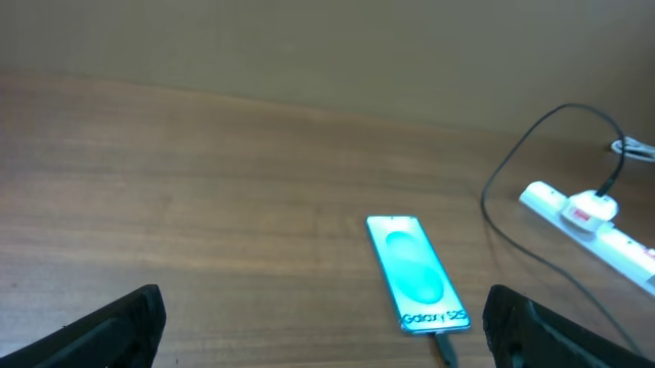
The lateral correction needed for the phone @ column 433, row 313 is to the right.
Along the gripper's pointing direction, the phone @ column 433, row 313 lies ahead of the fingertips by 0.15 m.
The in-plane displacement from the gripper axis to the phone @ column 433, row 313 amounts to 0.10 m right and 0.17 m down.
